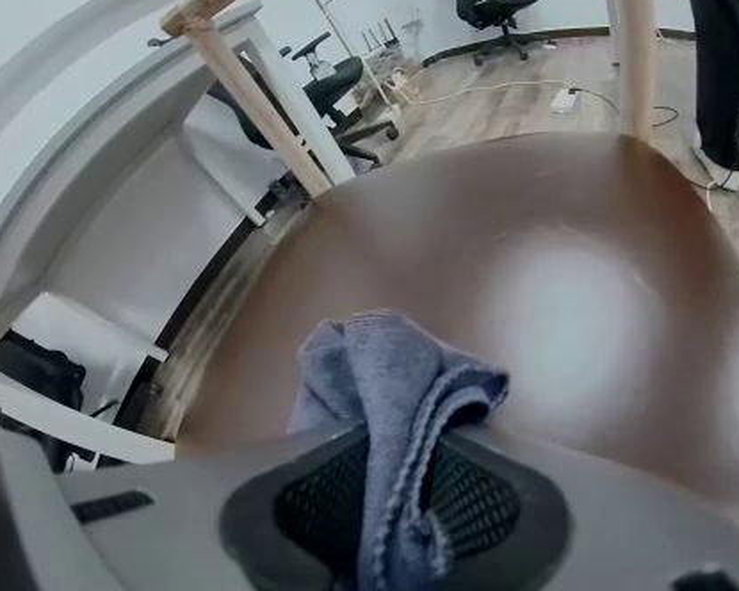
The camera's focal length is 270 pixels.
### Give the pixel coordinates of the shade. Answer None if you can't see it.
None

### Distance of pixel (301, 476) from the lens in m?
0.065 m

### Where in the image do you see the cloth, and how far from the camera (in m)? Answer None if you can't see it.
(390, 381), 0.093 m

